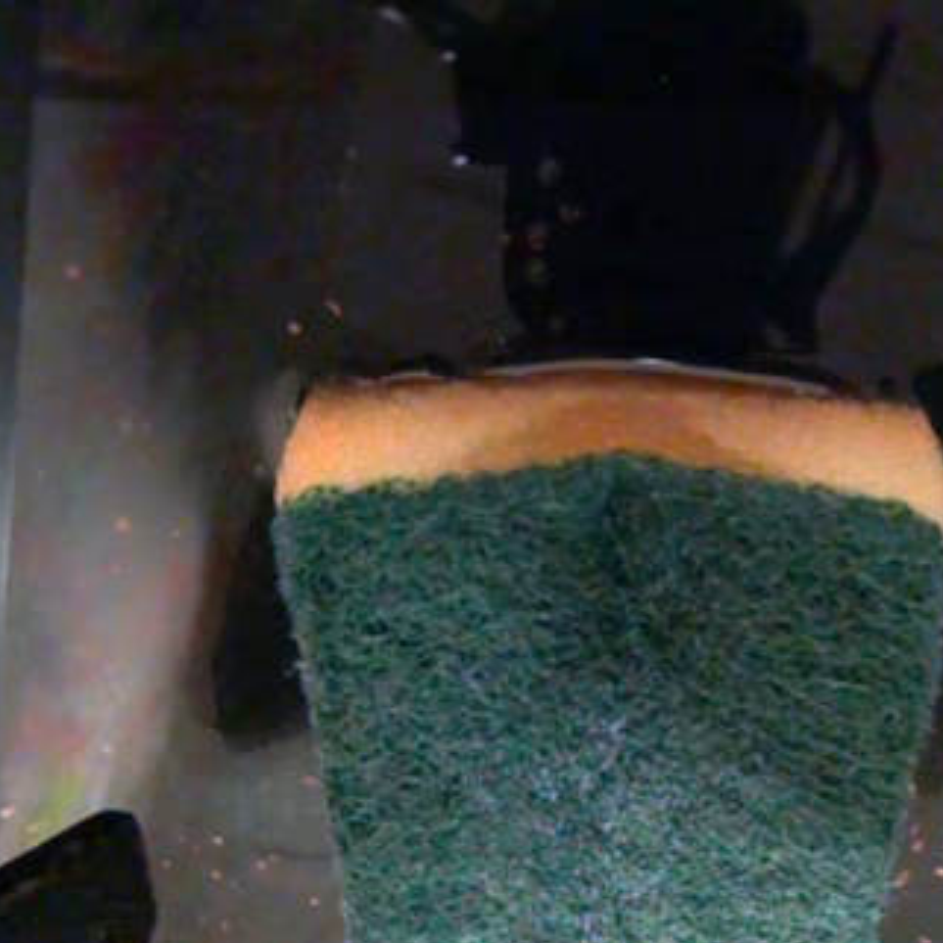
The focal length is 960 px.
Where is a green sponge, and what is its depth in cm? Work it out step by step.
Pixel: (618, 636)
Opposite edges: (321, 756), (915, 756)
Span in pixels = 915 − 321 = 594 px
Actual span ≈ 4.7 cm
Distance from the camera = focal length × actual span / span in pixels = 960 × 4.7 / 594 = 7.6 cm
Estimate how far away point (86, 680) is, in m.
0.108
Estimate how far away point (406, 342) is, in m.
0.091
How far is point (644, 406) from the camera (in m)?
0.072
